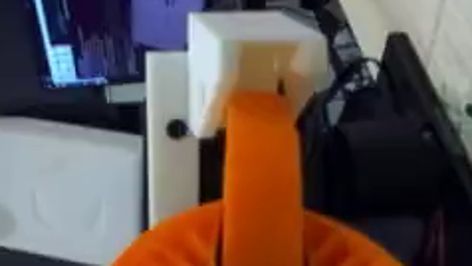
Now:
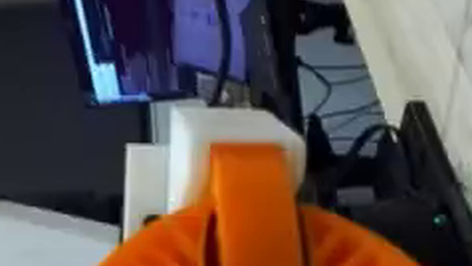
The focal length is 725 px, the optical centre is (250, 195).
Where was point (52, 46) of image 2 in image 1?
[6, 30]
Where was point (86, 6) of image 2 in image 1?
out of view
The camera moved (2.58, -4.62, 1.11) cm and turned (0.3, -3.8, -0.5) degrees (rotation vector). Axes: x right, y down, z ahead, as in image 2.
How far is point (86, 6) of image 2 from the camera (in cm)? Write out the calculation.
Match in image 1: out of view, so can't triangulate
Estimated depth ≈ 224.0 cm
